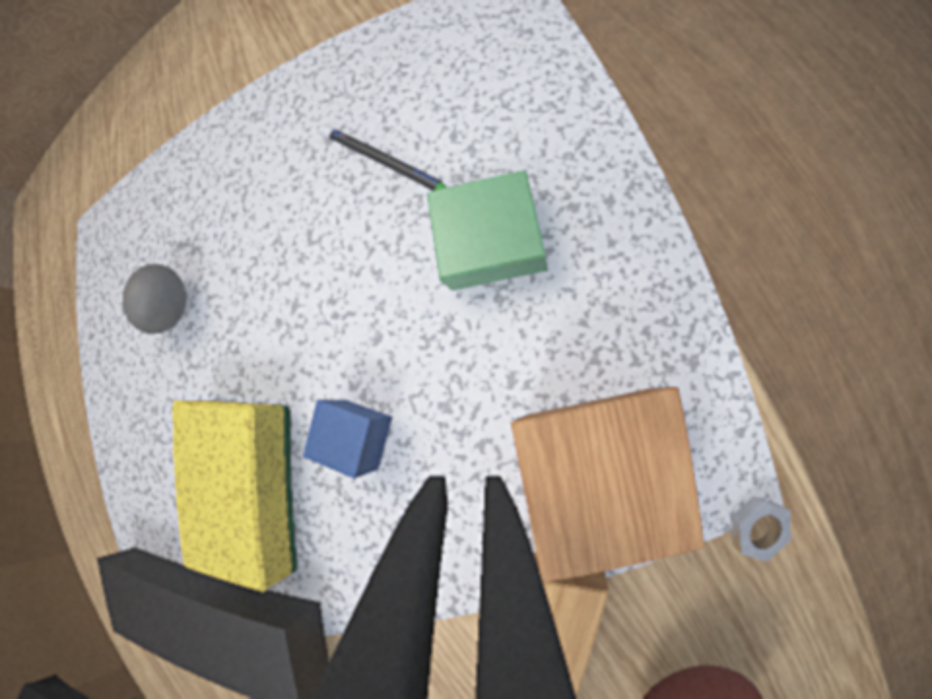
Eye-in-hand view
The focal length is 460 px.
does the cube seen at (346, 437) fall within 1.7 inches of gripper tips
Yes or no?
No.
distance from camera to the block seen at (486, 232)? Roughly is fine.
About 7 inches.
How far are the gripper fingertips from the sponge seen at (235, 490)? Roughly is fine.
About 6 inches.
